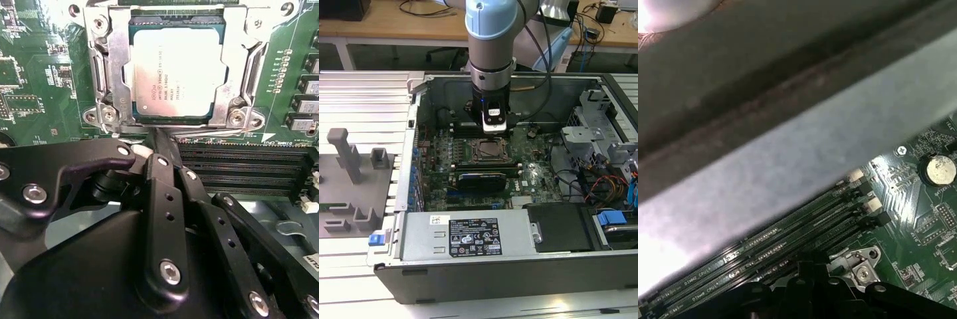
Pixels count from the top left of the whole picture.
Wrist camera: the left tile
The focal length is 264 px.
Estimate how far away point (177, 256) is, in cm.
6.9
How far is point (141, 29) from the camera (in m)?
0.12
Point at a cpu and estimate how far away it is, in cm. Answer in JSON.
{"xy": [177, 73], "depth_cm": 12.8}
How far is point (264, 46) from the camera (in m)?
0.12
